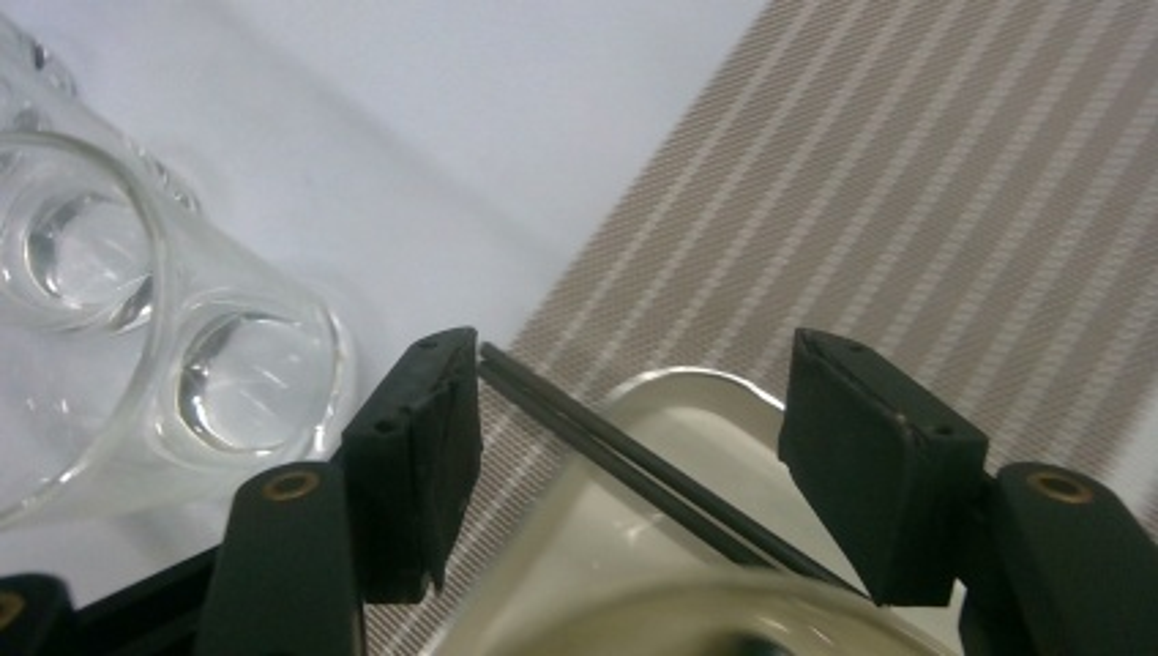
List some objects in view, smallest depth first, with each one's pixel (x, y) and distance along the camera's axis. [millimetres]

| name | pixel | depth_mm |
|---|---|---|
| black chopstick | [572, 422] | 151 |
| cream plate | [591, 534] | 165 |
| striped woven placemat | [965, 192] | 177 |
| clear drinking glass | [148, 356] | 189 |

